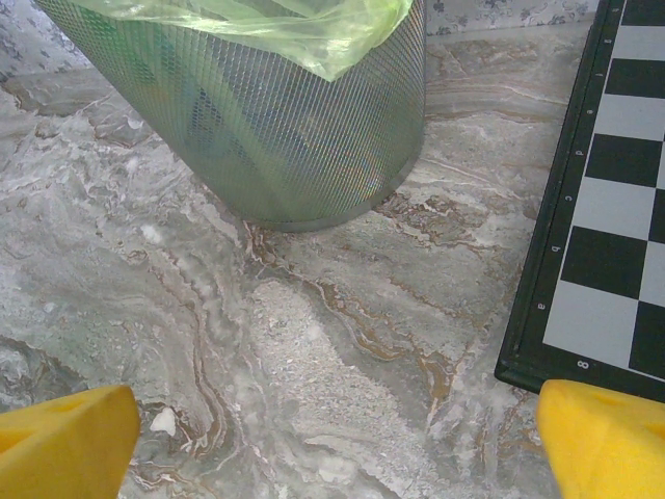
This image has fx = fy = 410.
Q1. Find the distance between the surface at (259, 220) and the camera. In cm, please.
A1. Approximately 35.1 centimeters.

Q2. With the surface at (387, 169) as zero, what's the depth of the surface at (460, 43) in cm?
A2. Approximately 10.0 centimeters.

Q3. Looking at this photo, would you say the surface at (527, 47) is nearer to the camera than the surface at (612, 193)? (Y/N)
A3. N.

